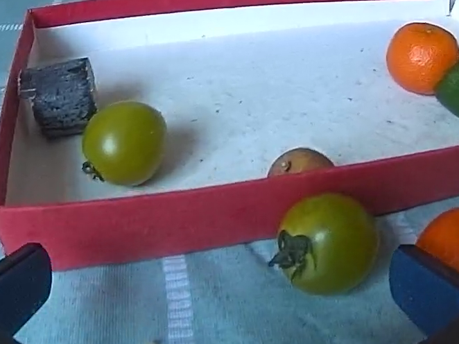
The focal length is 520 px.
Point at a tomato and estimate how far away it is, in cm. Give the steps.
Position in the image: (326, 235)
Opposite edges: (314, 293), (339, 194)
Size in pixels = √((339 − 314)² + (293 − 194)²) = 102 px
Physical size ≈ 3.3 cm
Depth = focal length × physical size / size in pixels = 520 × 3.3 / 102 = 16.8 cm
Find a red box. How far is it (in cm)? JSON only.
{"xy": [249, 72], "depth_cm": 29.9}
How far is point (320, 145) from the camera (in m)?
0.242
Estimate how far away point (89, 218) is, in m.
0.164
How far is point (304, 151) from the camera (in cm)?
19.4
